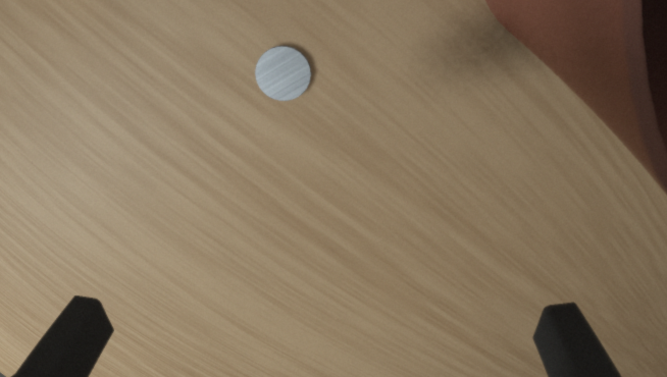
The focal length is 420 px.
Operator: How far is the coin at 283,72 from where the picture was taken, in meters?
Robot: 0.15 m
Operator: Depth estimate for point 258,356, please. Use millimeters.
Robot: 231 mm
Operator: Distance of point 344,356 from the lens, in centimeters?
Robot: 23 cm
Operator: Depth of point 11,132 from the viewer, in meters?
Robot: 0.17 m
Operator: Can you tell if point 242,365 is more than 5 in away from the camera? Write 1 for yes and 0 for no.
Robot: 1
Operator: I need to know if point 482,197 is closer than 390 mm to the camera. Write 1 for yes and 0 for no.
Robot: 1
